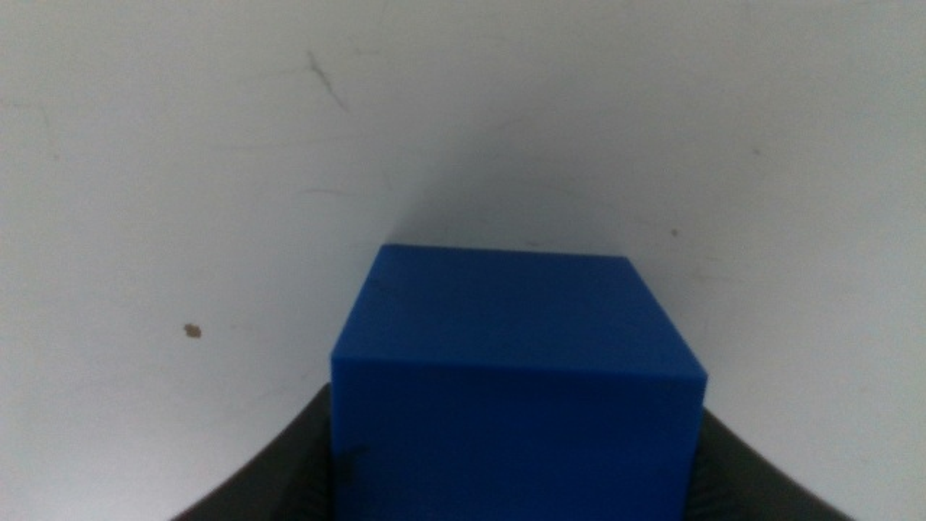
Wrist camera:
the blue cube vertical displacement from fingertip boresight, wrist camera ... 0.023 meters up
